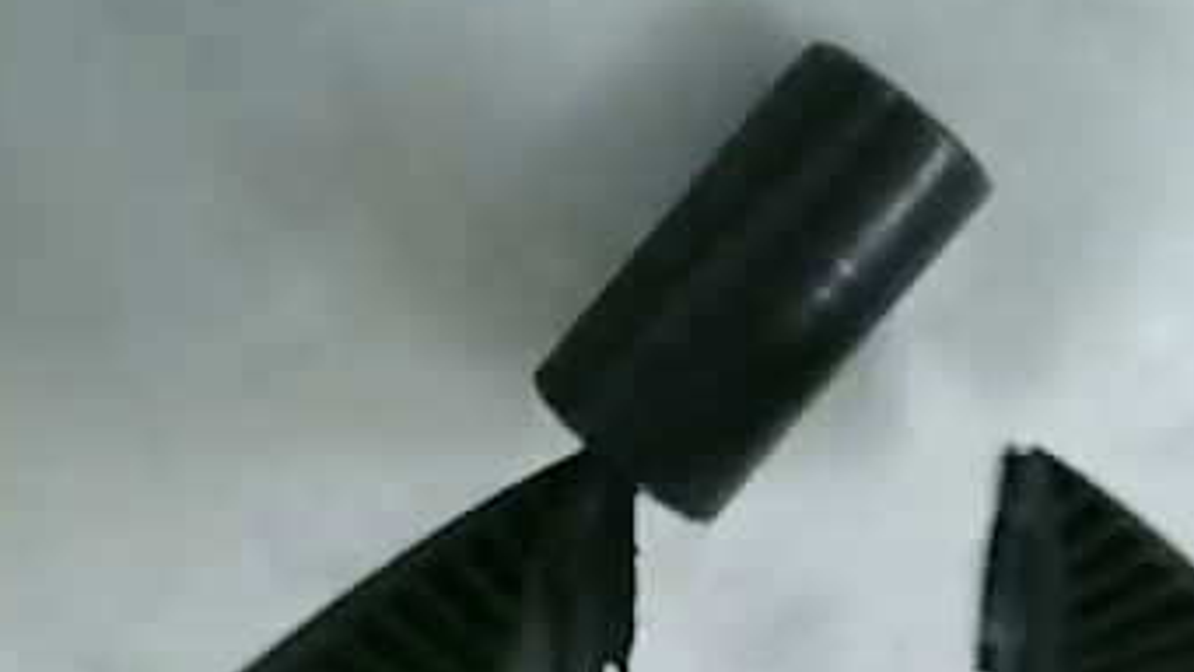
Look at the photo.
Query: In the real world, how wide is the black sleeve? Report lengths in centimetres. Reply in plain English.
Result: The true width of the black sleeve is 1.7 cm.
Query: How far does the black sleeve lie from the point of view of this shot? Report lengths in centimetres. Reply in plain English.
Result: The z-distance from the camera to the black sleeve is 11.2 cm.
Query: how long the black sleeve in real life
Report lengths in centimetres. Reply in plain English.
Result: The actual length of the black sleeve is close to 3.4 cm.
